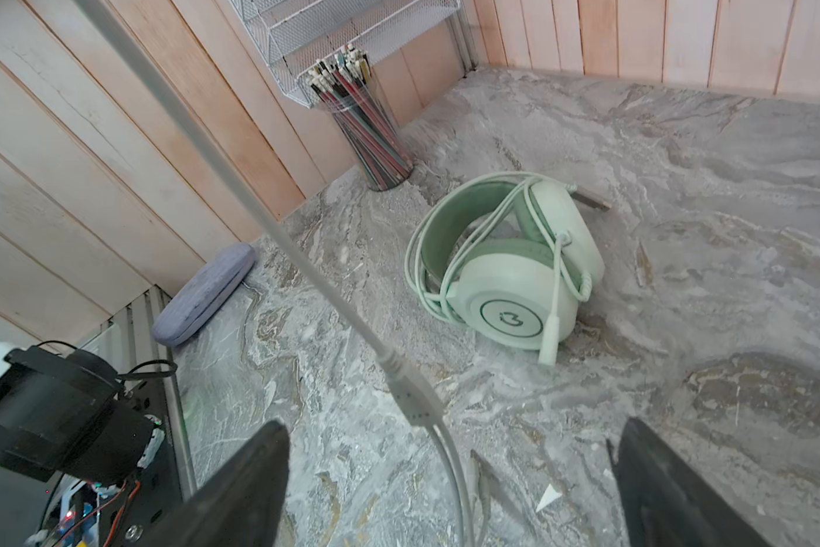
what's the forward distance to the mint green headphones from the fingertips along the approach axis Answer: about 175 mm
Give the horizontal offset in the image from the fingertips to the mint green headphones. Answer: 50 mm right
